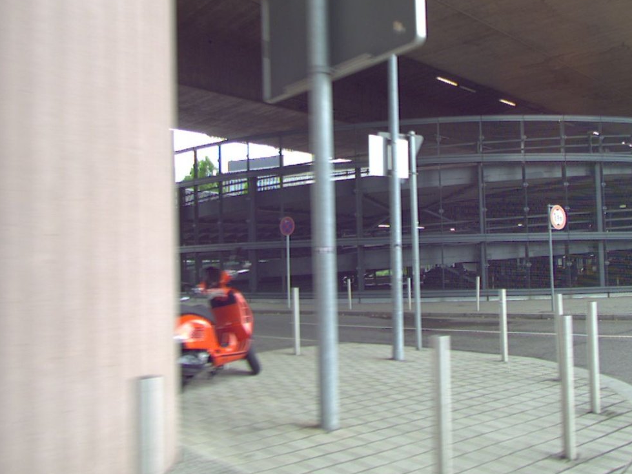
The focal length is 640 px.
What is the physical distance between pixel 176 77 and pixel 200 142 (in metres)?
21.2

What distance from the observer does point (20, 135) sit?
325cm

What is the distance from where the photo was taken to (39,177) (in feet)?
10.7

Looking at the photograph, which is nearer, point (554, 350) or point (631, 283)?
point (554, 350)

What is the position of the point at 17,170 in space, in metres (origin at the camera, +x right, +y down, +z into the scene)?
(-1.53, -0.33, 3.22)

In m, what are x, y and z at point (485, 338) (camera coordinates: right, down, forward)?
(3.01, 1.74, 11.57)

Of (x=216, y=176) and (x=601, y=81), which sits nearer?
(x=216, y=176)

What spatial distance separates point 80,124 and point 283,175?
1993 centimetres

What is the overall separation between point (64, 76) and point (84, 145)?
0.36 m

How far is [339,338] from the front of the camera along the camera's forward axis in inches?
475

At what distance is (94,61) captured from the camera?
3.49m

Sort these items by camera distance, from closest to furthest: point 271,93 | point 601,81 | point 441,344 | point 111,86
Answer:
point 111,86
point 271,93
point 441,344
point 601,81

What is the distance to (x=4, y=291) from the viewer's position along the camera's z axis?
317 centimetres

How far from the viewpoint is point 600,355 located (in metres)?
9.34

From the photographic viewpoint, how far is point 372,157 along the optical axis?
8.34 m

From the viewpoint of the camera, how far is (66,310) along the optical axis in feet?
10.9

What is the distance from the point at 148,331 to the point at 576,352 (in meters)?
6.54

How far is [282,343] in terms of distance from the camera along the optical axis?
10601 mm

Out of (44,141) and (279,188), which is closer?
(44,141)

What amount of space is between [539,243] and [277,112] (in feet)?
49.9

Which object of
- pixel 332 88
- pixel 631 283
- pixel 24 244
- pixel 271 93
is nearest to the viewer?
pixel 24 244

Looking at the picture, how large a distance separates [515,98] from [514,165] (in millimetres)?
20979

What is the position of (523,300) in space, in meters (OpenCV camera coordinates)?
(6.30, 1.87, 19.82)
